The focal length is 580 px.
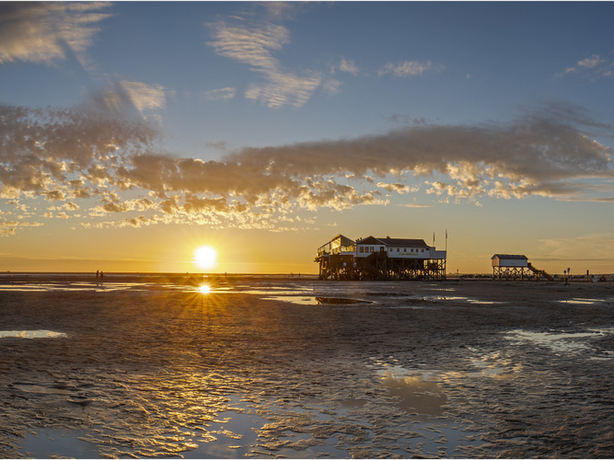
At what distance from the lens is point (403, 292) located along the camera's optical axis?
47.7 m

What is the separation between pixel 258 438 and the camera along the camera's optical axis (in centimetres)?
687

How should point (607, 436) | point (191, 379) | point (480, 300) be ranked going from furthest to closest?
point (480, 300)
point (191, 379)
point (607, 436)

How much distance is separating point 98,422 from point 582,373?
7.92 m

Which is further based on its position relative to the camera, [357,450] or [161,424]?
[161,424]

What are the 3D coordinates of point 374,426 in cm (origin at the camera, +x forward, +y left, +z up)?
(714, -85, -244)

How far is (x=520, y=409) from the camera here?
7620mm

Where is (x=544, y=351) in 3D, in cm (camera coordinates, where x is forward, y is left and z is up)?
(1269, -546, -281)

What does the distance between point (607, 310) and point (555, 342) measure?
1324 centimetres

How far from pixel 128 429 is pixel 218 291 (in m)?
42.1

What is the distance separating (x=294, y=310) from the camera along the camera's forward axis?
1026 inches

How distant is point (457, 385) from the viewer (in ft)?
30.6

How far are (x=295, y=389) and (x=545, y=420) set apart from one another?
3.98m

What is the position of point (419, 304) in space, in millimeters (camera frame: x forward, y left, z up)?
(30790, -6130, -4027)

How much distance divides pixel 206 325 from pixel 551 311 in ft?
49.4

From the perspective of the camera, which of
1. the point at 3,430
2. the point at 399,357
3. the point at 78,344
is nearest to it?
the point at 3,430

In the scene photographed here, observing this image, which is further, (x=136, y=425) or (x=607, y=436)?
(x=136, y=425)

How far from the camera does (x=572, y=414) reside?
724 cm

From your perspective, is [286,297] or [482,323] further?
[286,297]

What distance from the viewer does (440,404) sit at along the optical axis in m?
8.15

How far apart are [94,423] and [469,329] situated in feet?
41.4

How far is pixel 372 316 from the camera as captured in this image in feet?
75.5

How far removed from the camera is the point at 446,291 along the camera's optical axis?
51.0 meters
